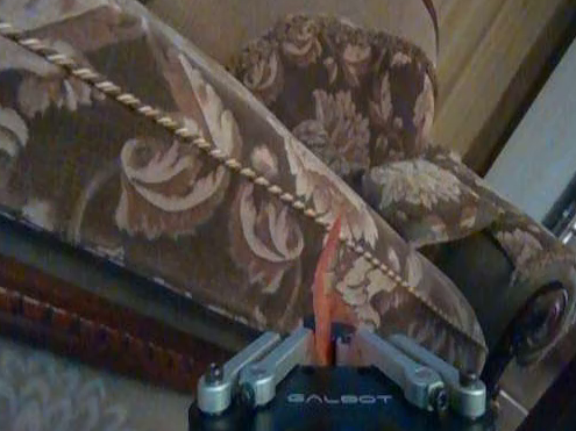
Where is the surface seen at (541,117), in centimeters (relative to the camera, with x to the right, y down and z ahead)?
(150.8, -43.6, 214.6)

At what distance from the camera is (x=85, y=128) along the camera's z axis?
1.455ft

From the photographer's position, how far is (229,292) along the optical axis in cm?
57.4

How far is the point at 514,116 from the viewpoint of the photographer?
2718 millimetres

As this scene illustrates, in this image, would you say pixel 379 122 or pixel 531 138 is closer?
pixel 379 122

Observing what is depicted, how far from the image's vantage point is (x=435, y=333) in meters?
0.832

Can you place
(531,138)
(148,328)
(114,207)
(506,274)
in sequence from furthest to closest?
(531,138), (506,274), (148,328), (114,207)

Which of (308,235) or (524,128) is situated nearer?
(308,235)

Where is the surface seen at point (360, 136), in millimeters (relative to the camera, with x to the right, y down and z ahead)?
(255, -211, 1323)

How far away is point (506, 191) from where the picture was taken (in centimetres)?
220.6

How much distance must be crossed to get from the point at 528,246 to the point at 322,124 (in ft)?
2.208

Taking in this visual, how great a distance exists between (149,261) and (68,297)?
0.583ft

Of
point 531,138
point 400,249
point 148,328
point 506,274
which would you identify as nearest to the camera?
point 148,328

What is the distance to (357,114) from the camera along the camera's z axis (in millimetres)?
1307

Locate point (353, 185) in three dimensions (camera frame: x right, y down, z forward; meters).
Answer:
(0.224, -0.079, 1.294)

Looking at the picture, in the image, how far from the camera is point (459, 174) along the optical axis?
1379mm

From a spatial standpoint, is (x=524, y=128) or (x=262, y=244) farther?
(x=524, y=128)

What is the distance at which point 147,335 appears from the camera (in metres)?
0.669

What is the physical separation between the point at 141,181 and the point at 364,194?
2.873ft

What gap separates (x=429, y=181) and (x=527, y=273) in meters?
0.345

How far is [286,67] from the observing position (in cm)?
115.7

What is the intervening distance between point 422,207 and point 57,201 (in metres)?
0.945

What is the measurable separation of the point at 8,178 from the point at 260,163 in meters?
0.296
